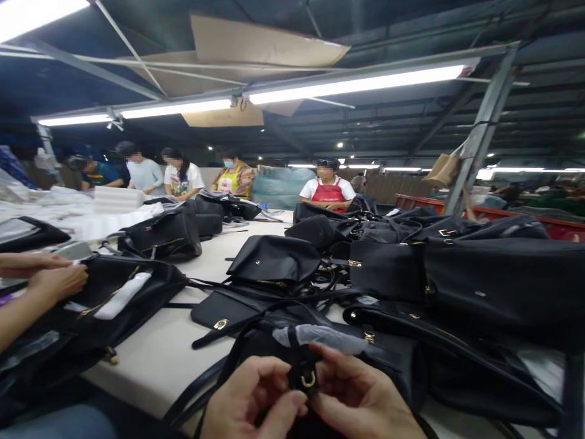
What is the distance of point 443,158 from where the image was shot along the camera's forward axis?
3.817 ft

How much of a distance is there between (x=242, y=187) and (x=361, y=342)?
74.62 inches

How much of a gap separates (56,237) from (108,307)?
92.3cm

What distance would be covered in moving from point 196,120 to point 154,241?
5.029 feet

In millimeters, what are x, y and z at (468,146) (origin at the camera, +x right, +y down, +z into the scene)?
(925, -512, 1139)

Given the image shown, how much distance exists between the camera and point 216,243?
3.181 ft

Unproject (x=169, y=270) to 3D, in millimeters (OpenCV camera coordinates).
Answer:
(-313, 174, 497)

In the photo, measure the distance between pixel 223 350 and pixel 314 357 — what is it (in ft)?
0.78

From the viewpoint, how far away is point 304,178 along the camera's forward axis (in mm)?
3080

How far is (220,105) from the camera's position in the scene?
4.749ft

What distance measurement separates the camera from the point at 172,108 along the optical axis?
1570 millimetres

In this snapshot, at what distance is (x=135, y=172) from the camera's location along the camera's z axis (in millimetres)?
2381

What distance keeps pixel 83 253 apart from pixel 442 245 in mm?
1162

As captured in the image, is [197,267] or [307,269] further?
[197,267]

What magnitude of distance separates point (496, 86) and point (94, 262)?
1.77 meters

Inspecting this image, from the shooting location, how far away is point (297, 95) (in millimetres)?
1274

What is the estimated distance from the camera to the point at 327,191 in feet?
6.04

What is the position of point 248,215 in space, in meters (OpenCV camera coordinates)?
(-0.318, -0.039, 1.432)

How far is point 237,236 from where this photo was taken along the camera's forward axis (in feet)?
3.58
